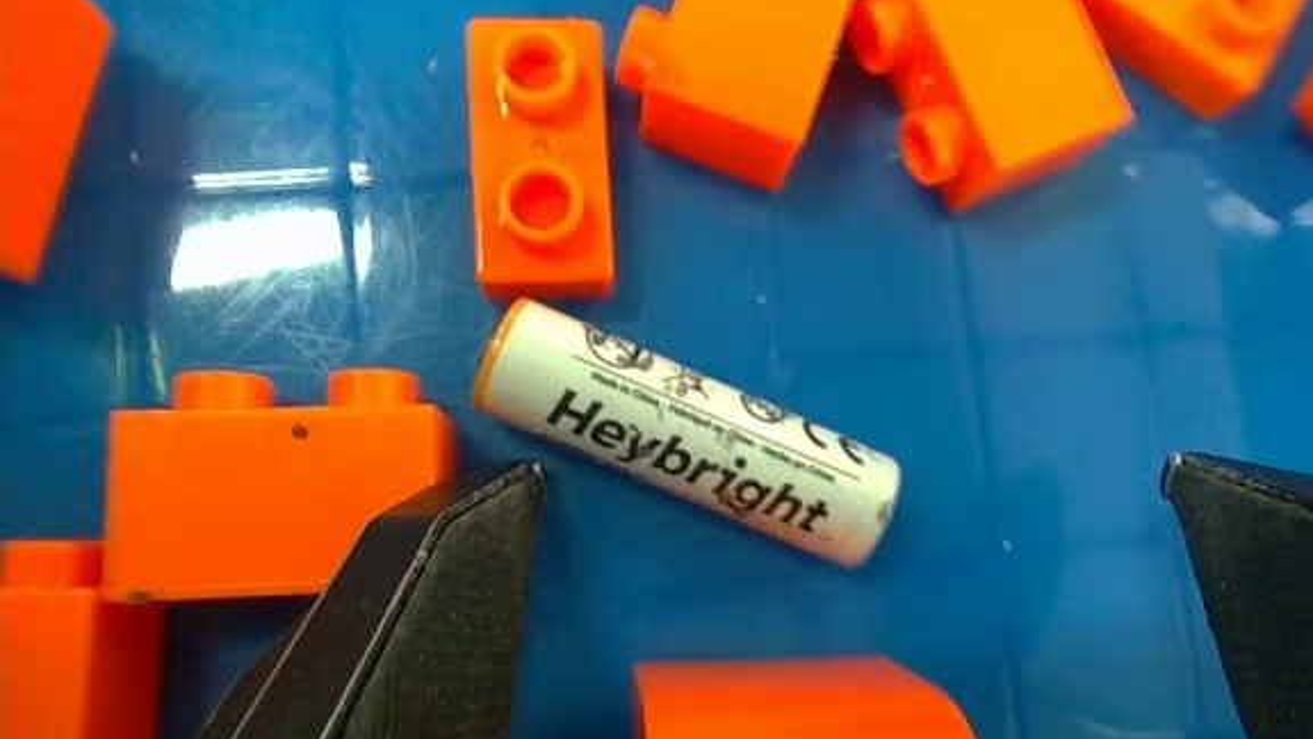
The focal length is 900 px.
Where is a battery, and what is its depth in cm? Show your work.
Pixel: (571, 384)
Edges: (488, 347), (890, 520)
Span in the image = sqrt((890 - 488)^2 + (520 - 347)^2) = 438 px
True span ≈ 5.0 cm
Distance from the camera = focal length * true span / span in the image = 900 * 5.0 / 438 = 10.3 cm
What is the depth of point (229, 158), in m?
0.11
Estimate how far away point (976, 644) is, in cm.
11.6
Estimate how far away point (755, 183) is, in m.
0.12
